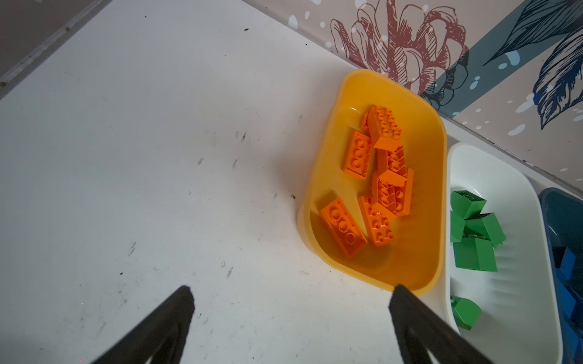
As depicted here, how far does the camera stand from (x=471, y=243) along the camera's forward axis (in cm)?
28.2

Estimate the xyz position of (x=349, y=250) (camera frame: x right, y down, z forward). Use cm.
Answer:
(7.2, 8.4, 25.1)

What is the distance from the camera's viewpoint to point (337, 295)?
0.802 feet

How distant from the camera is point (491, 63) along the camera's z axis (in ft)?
1.098

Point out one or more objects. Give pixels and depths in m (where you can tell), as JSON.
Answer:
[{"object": "yellow-orange tub", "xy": [426, 189], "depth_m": 0.270}, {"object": "teal tub", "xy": [561, 214]}]

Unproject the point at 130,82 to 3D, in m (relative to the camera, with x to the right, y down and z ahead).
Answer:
(-0.198, -0.110, 0.253)

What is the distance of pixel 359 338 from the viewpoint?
9.33 inches

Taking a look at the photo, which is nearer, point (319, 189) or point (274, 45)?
point (319, 189)

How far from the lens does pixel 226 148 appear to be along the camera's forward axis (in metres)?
0.260

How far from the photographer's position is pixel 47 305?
0.582ft

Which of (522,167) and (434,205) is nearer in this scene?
(434,205)

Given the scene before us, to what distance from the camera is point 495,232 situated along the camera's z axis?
0.295 meters

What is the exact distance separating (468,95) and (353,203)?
323mm

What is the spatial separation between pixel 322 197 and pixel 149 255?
0.202m

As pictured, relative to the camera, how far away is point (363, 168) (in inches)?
11.43

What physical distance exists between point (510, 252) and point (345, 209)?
0.259 m

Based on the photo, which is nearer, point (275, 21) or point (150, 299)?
point (150, 299)

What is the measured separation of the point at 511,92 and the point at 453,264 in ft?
1.005
